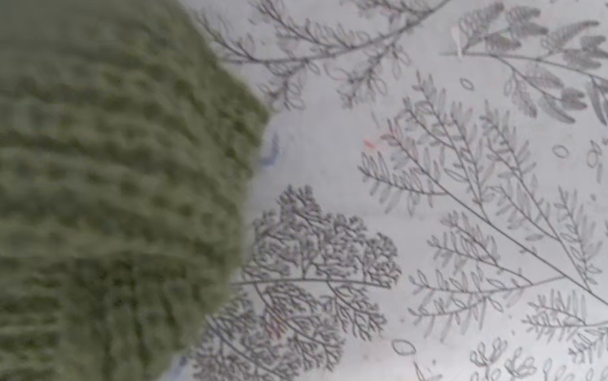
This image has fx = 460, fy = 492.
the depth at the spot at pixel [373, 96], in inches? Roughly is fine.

6 inches.

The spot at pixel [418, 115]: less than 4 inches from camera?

No.

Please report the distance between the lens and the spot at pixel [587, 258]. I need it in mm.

172 millimeters.

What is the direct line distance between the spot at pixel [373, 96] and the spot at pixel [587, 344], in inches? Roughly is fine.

5 inches.

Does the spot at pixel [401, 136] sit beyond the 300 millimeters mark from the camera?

No.

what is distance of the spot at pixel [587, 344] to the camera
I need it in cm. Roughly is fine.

17 centimeters.

